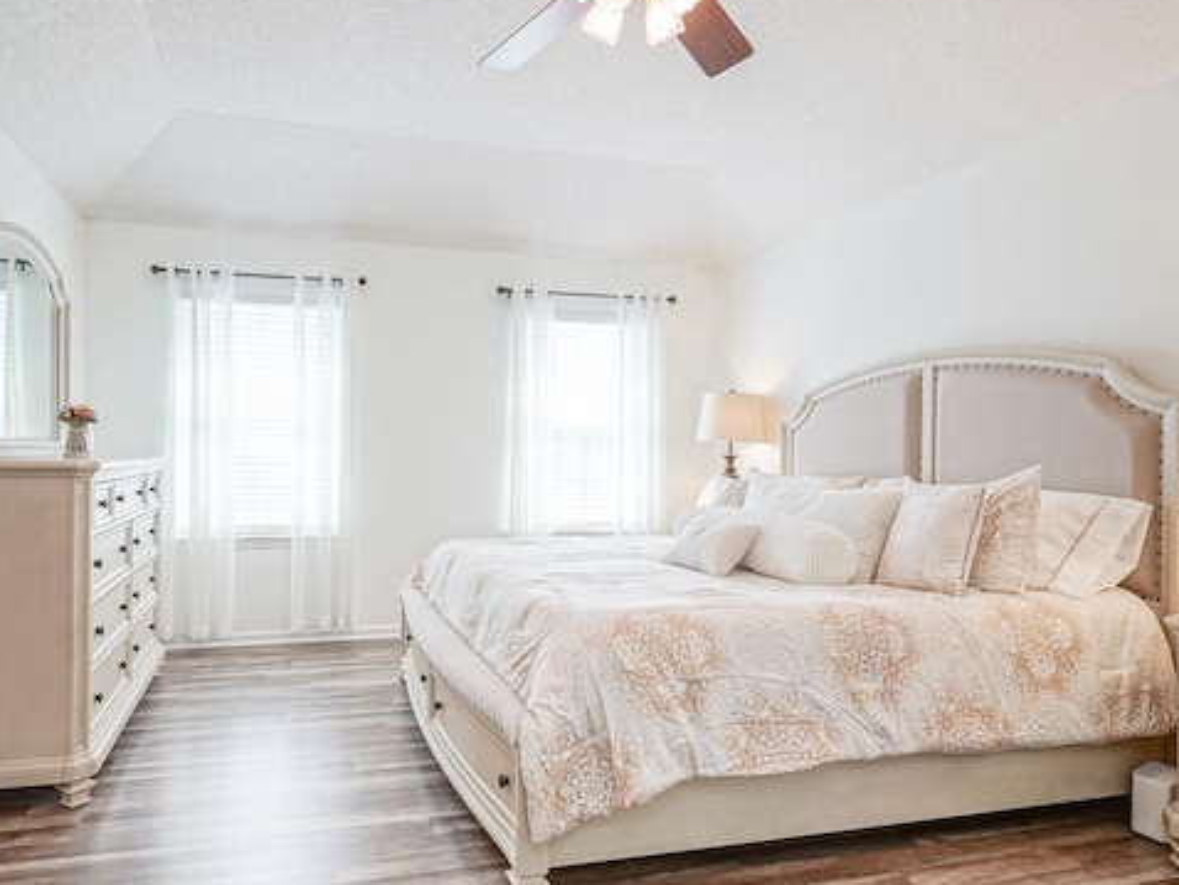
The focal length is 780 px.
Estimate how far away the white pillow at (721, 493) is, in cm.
400.0
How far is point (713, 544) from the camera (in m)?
2.938
